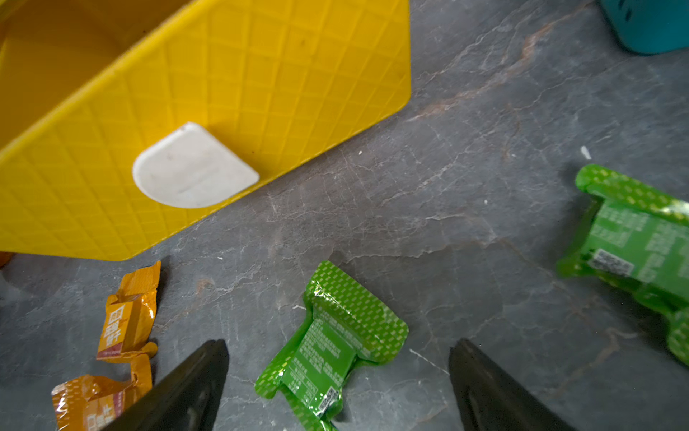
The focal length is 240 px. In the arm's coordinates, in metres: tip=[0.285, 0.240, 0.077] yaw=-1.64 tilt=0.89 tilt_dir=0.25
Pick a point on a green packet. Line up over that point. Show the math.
Green packet: at (350, 334)
Going straight down, the gripper lands at: (374, 339)
Error right in the picture ≈ -0.014 m
Error up in the picture ≈ 0.002 m
Picture right, in the arm's axes = (cos(yaw), sin(yaw)) = (cos(-1.64), sin(-1.64)) = (-0.069, -0.998)
Picture up, in the arm's axes = (-sin(yaw), cos(yaw)) = (0.998, -0.069)
Move = error right × picture right + error up × picture up = -0.014 × (-0.069, -0.998) + 0.002 × (0.998, -0.069) = (0.003, 0.014) m
New position = tip + move = (0.285, 0.240) + (0.003, 0.014) = (0.288, 0.254) m
Length of the move = √(0.003² + 0.014²) = 0.014 m
Lined up to begin with (within 0.02 m)? 0.014 < 0.02, so yes
